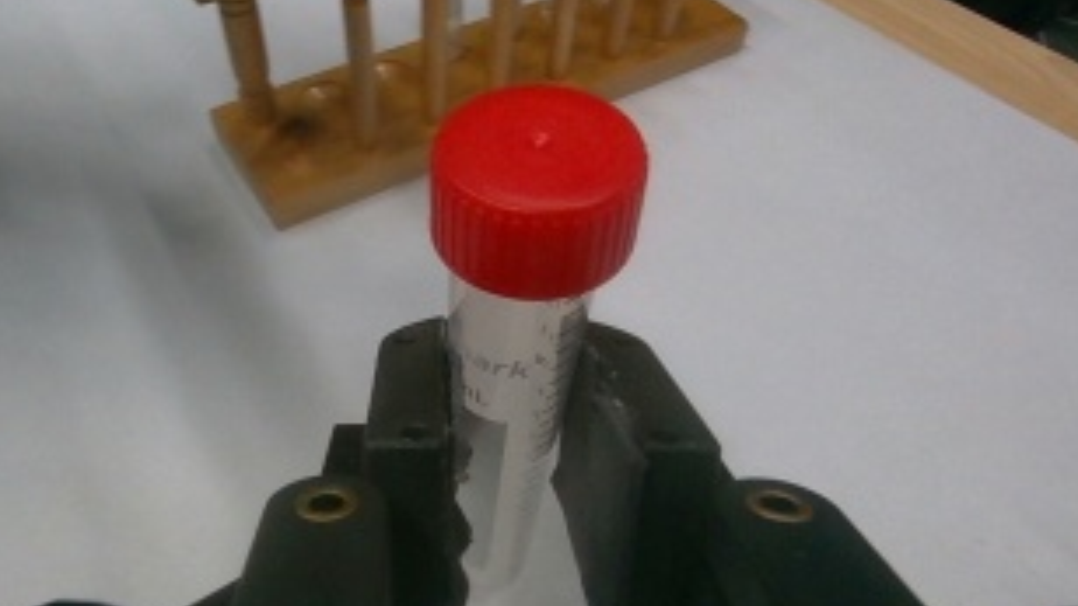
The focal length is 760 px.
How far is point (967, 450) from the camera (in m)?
0.228
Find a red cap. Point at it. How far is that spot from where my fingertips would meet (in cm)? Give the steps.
Where the fingertips would meet: pixel (492, 390), depth ≈ 11.2 cm
Red cap: pixel (540, 145), depth ≈ 6.7 cm
Forward = object depth - fingertip depth = 6.7 - 11.2 = -4.5 cm
Right of the fingertips ≈ 0.1 cm
Down from the fingertips ≈ -2.4 cm
Distance = √(forward² + right² + down²) = √((-4.5)² + 0.1² + (-2.4)²) = 5.1 cm
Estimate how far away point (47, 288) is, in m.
0.272
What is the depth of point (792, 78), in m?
0.347
